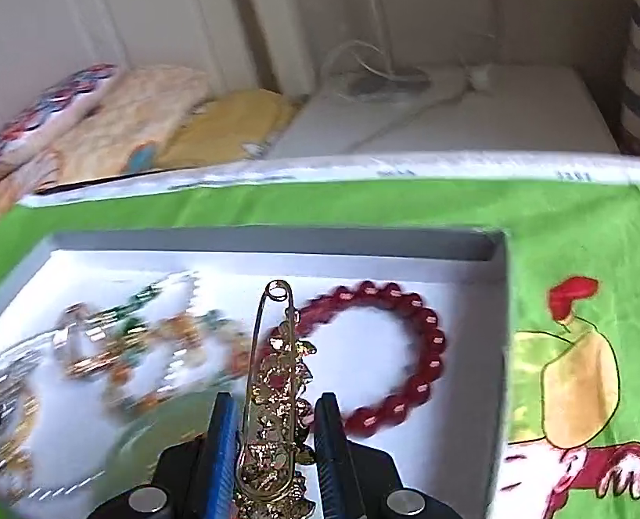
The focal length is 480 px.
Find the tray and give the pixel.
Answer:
(494, 323)

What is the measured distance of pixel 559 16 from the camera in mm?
743

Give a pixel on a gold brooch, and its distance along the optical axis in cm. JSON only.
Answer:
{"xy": [278, 425], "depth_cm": 11.5}

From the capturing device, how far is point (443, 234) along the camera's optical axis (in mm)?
211

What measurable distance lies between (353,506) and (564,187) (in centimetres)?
25.2

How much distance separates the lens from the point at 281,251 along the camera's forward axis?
24.6 centimetres

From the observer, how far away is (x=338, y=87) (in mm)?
880

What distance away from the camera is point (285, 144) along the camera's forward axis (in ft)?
2.407

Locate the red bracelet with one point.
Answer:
(372, 355)

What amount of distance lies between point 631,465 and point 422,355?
9.5cm

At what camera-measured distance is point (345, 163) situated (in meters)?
0.336

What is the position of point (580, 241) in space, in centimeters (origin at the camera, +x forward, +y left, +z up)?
(22.8, -13.8, 1.2)

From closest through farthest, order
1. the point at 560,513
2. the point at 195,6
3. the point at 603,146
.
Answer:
the point at 560,513, the point at 603,146, the point at 195,6

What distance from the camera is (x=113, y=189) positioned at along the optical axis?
406mm

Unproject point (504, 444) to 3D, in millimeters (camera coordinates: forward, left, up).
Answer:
(126, -54, -52)

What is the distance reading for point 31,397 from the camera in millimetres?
214

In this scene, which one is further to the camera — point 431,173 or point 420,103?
point 420,103

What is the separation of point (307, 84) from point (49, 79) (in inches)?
28.85

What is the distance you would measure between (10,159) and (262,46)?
0.558 metres

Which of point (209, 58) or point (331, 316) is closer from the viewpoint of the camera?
point (331, 316)
